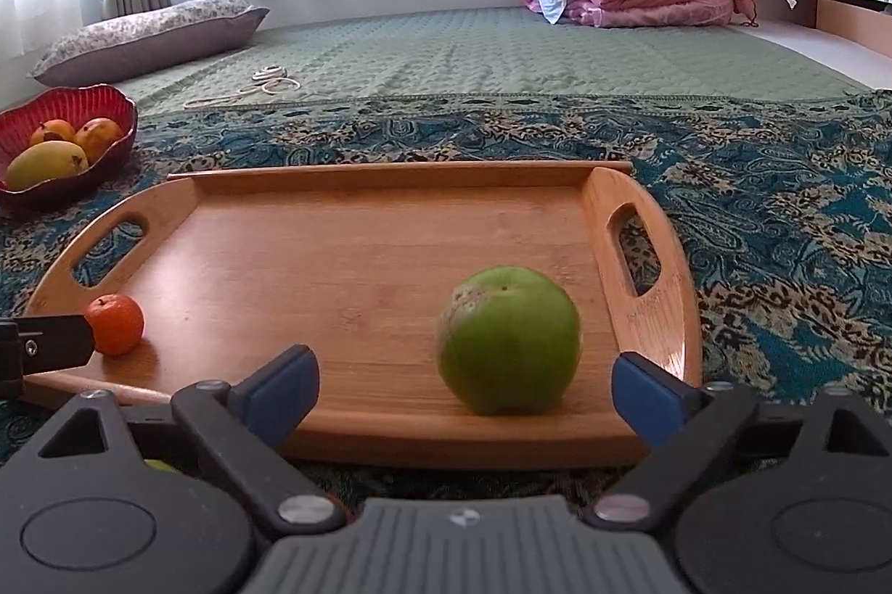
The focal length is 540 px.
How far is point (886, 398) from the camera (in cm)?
18.8
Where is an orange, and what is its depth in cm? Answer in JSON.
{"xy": [112, 316], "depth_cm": 23.1}
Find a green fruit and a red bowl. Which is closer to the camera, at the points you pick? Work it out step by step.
Green fruit: at (511, 329), depth ≈ 18.8 cm
Red bowl: at (75, 106), depth ≈ 54.6 cm
Comparison: 18.8 < 54.6
Answer: green fruit
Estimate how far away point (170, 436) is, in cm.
7.5
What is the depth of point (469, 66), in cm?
87.1
